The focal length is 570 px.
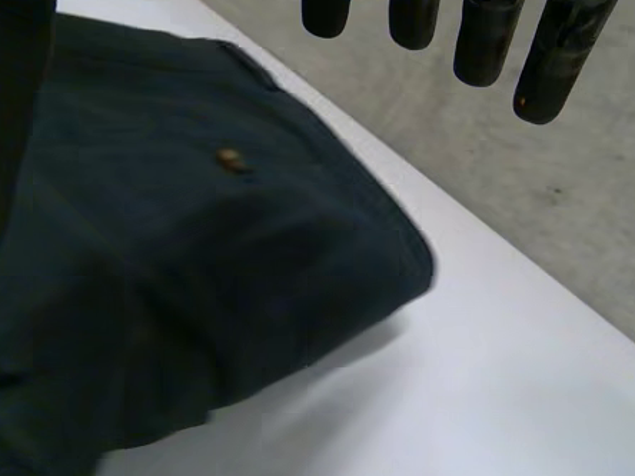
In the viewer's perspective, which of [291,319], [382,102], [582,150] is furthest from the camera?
[382,102]

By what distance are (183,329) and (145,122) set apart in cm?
10.2

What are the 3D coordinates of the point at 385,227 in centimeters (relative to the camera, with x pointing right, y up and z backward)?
(3.1, 0.4, -26.0)

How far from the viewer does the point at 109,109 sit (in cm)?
24.0

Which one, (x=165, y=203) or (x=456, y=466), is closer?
(x=165, y=203)

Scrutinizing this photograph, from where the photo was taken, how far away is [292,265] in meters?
0.226

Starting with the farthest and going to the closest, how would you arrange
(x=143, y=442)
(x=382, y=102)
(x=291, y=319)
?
1. (x=382, y=102)
2. (x=291, y=319)
3. (x=143, y=442)

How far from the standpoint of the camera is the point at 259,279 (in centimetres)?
21.5

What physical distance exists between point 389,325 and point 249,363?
0.148 meters

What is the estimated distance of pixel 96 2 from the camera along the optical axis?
0.541 meters

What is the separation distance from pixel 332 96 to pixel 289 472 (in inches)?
23.23

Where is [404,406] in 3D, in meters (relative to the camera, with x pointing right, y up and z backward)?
(0.043, -0.085, -0.282)

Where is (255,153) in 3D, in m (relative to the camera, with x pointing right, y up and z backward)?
(-0.029, 0.039, -0.261)

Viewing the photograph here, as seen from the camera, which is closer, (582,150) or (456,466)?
(456,466)

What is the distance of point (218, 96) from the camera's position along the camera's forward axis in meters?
0.291

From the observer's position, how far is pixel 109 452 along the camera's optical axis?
176 mm

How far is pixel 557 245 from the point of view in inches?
24.81

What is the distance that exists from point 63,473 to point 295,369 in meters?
0.101

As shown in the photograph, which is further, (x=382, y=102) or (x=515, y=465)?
(x=382, y=102)

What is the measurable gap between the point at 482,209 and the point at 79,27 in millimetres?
503

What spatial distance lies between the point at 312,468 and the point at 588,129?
20.33 inches

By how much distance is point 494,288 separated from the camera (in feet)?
1.616

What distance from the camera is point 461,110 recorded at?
2.159 feet
